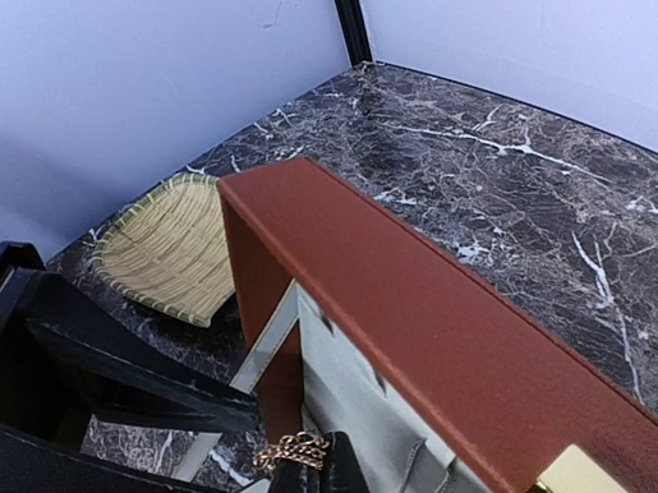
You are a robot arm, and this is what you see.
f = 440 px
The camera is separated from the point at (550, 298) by 308 mm.
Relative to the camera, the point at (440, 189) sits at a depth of 423 mm.
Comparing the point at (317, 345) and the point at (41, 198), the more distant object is the point at (41, 198).
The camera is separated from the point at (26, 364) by 114 mm.
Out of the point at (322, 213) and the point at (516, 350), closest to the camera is the point at (516, 350).
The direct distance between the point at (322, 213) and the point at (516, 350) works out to 52 mm.
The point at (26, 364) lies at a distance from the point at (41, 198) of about 509 mm.
